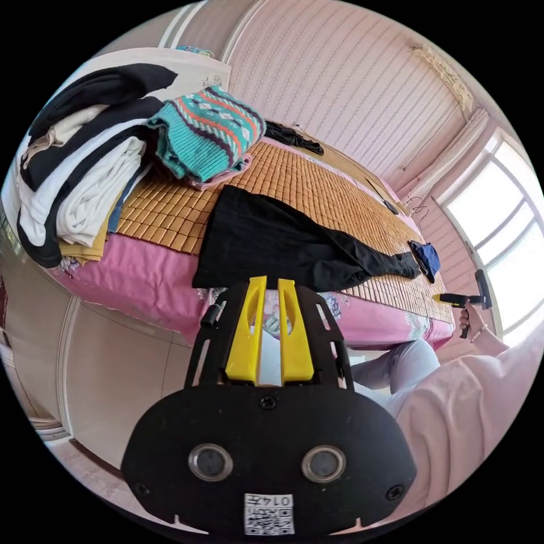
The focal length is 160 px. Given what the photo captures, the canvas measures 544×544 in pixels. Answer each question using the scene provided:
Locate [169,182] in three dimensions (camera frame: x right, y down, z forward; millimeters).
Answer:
(-329, -297, 384)

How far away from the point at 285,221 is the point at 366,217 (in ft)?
1.958

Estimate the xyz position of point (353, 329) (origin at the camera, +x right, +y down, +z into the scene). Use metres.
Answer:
(0.219, 0.144, 0.395)

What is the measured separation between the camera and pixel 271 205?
444 mm

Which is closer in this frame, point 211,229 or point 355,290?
point 211,229

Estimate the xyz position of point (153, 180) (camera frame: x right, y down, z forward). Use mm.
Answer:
(-390, -313, 369)

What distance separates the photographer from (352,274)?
1.453ft

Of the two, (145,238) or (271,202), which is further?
(271,202)

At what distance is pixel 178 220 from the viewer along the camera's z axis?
337 millimetres

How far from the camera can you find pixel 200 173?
309mm

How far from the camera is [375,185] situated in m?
1.357

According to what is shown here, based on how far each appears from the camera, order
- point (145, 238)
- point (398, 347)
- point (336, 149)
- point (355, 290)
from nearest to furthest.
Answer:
point (145, 238), point (355, 290), point (398, 347), point (336, 149)

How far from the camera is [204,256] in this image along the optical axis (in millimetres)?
314

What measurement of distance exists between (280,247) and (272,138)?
105.7cm

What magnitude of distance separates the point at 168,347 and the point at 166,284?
62.4cm

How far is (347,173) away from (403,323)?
4.010 feet

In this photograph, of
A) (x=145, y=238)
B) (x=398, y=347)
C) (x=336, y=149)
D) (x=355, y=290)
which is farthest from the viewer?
(x=336, y=149)

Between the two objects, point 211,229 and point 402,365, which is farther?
point 402,365

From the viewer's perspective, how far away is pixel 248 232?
0.383 metres

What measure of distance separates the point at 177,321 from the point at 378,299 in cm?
58.4

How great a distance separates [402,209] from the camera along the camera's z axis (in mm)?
1351

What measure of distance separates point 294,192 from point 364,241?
0.361 metres

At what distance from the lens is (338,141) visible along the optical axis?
1545mm
